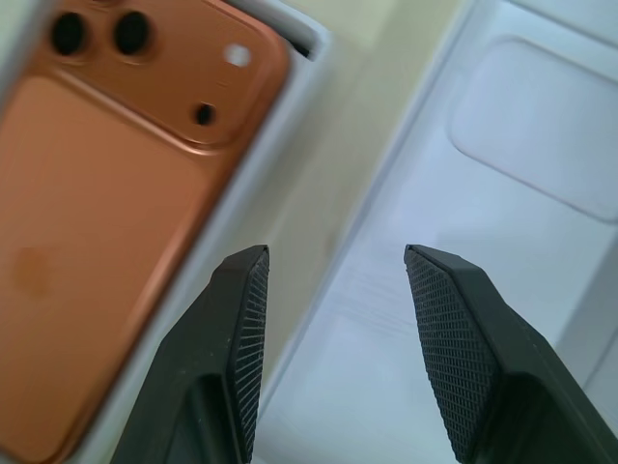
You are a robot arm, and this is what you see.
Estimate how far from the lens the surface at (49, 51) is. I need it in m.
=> 0.115 m
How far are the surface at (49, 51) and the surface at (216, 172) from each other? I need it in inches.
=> 2.5 in
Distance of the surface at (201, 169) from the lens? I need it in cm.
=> 11.3 cm
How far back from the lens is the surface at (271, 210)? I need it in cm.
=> 14.1 cm
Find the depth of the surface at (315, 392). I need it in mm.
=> 134 mm
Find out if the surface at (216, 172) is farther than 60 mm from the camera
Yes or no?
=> yes
